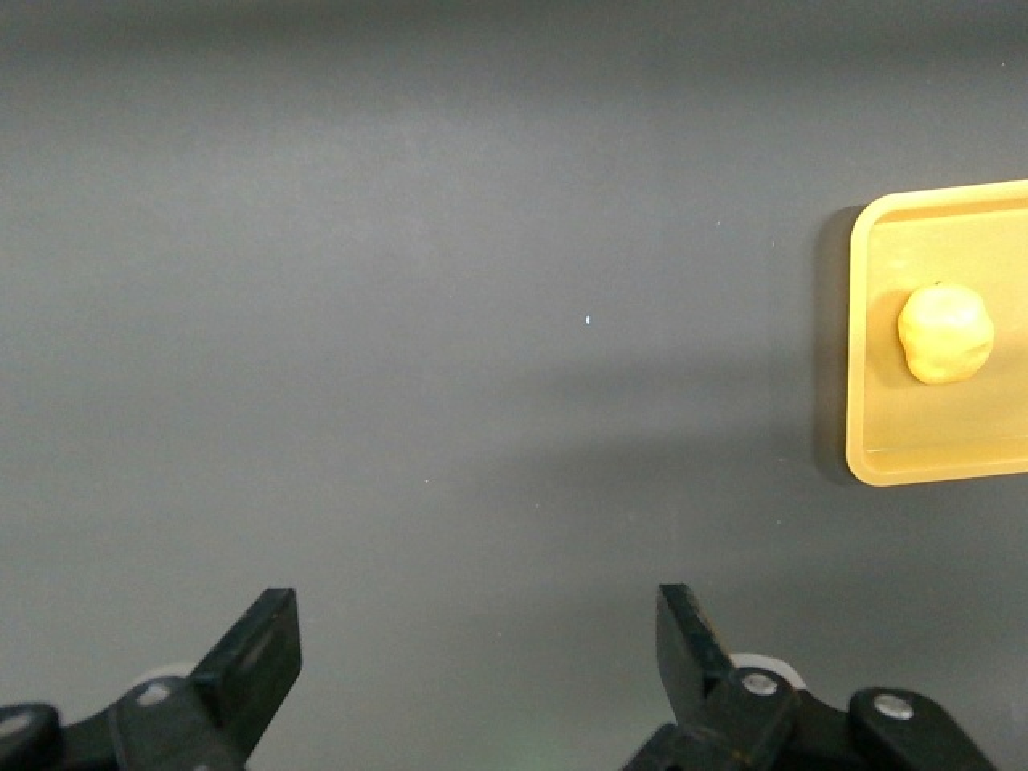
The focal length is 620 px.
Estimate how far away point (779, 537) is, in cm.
61.5
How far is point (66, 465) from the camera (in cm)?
59.9
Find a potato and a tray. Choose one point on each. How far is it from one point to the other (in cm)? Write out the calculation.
Potato: pixel (946, 333), depth: about 52.3 cm
Tray: pixel (866, 442), depth: about 59.2 cm
Offset across the image: about 10.3 cm
Depth offset = 59.2 - 52.3 = 6.9 cm
Straight-line distance = sqrt(offset across the image^2 + depth offset^2) = sqrt(10.3^2 + 6.9^2) = 12.4 cm
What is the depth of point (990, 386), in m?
0.58
